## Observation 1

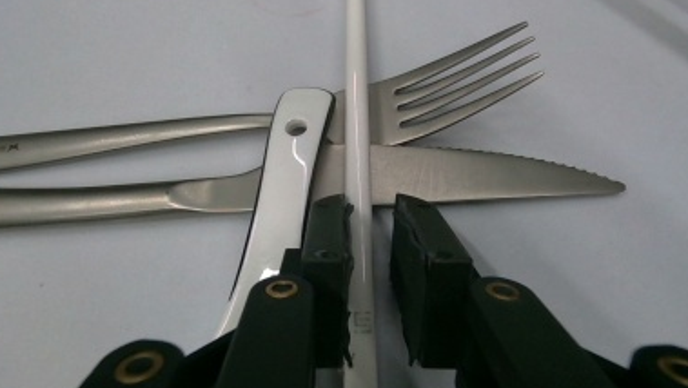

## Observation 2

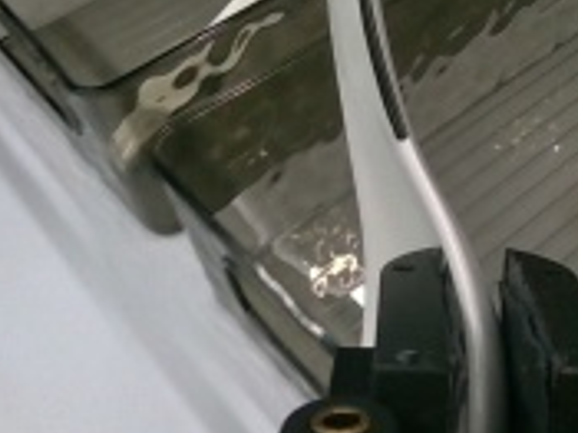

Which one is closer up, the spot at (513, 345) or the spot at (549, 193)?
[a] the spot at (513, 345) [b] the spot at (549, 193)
a

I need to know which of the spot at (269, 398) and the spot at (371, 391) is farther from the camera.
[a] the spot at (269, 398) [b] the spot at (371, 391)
a

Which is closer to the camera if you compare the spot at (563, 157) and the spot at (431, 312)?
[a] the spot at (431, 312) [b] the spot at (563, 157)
a

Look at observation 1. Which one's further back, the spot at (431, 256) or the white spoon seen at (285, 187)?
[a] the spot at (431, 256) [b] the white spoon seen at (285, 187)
b

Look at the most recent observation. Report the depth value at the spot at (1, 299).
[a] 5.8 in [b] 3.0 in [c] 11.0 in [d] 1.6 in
c

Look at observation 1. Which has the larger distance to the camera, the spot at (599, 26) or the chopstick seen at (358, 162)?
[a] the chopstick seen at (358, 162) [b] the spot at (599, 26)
b

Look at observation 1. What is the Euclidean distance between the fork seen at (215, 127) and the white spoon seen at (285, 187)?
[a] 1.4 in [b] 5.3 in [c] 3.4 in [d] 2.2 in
a

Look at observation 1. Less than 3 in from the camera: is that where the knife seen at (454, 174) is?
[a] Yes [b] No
b

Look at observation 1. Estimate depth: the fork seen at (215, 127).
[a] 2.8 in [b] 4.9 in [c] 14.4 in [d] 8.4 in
b

